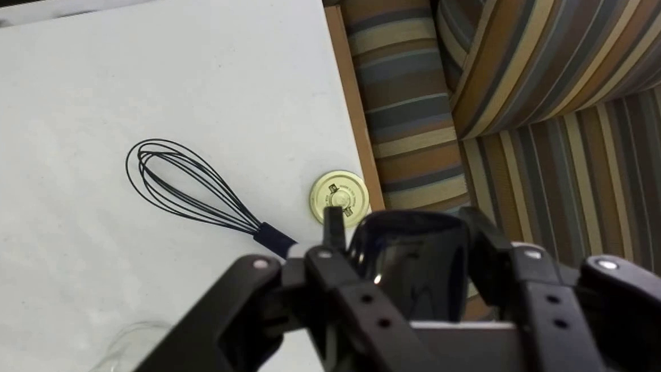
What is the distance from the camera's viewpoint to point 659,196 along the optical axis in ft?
2.77

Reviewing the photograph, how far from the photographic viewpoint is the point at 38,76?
409 millimetres

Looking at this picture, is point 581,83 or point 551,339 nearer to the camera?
point 551,339

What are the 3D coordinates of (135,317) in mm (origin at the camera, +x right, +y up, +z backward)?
(-202, -136, -430)

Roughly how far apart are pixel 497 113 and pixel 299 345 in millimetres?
441

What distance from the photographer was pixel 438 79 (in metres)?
0.56

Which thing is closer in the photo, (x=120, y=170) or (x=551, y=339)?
(x=551, y=339)

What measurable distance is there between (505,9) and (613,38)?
20.2cm

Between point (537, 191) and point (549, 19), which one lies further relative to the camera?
point (537, 191)

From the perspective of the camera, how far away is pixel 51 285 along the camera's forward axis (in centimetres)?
41.5

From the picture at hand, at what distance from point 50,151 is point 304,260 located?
40.1cm

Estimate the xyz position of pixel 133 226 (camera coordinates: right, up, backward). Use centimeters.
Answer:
(-20.3, -4.1, -42.8)

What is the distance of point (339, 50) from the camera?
0.50 metres

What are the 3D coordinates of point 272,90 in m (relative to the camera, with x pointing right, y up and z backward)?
(-0.063, 0.104, -0.451)

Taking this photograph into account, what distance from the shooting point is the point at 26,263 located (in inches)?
16.17

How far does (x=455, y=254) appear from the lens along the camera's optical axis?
0.15 m

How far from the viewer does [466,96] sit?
59.2 cm

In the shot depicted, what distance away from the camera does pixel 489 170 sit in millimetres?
775

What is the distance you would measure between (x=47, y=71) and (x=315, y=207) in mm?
300

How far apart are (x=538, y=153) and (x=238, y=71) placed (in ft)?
2.00

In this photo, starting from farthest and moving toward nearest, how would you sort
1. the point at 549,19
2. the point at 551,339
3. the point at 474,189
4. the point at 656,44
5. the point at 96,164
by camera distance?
the point at 474,189 > the point at 656,44 > the point at 549,19 > the point at 96,164 > the point at 551,339

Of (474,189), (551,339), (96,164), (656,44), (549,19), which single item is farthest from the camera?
(474,189)

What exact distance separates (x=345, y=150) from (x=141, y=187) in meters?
0.22
